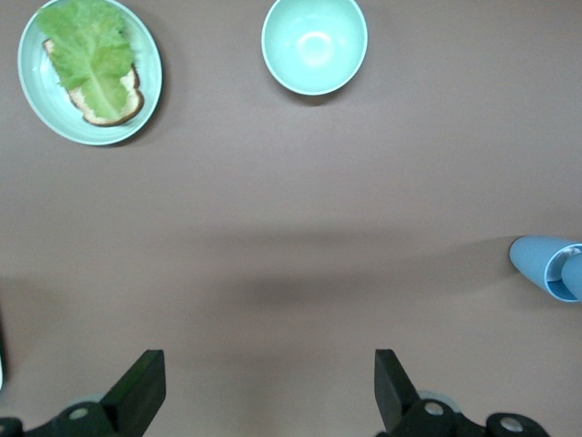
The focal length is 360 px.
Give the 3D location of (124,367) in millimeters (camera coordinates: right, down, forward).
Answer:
(-289, 259, 613)

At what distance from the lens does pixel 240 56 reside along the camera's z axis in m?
0.513

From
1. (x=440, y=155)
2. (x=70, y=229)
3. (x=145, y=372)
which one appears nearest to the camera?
(x=145, y=372)

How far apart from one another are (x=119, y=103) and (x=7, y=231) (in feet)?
0.951

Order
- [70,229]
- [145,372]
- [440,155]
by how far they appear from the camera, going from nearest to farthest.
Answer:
[145,372]
[440,155]
[70,229]

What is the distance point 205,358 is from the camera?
0.605 metres

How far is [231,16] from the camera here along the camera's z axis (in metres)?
0.503

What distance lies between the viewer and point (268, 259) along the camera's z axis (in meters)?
0.568

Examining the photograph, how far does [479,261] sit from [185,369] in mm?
521

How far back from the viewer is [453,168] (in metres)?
0.533

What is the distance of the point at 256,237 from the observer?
1.842 ft

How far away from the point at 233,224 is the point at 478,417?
1.773 feet

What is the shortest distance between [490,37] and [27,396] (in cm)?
95.2

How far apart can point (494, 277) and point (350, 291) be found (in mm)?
230

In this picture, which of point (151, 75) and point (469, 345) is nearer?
point (151, 75)

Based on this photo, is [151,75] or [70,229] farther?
[70,229]

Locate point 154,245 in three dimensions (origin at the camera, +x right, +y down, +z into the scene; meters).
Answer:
(-0.217, 0.043, 0.569)

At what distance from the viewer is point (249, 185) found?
54.6 centimetres

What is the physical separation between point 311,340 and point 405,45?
0.476m

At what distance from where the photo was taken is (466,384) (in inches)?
23.63

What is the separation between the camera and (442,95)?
514 millimetres

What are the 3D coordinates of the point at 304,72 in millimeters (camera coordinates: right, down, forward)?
(20, -208, 508)
